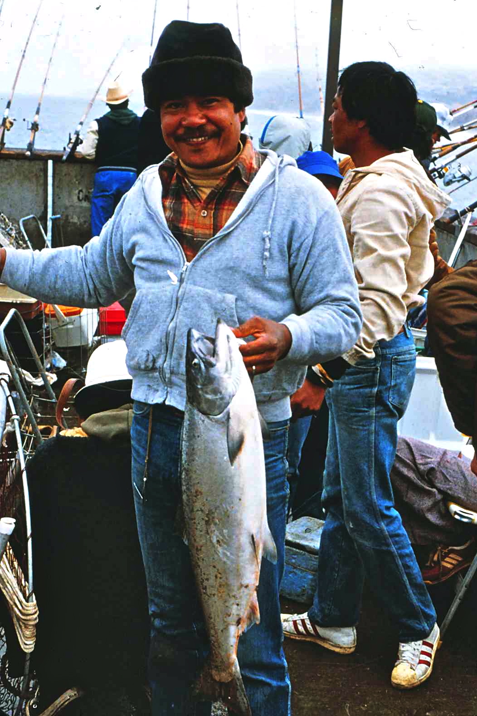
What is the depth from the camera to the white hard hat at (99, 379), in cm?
291.4
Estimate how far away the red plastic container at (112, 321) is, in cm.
573.8
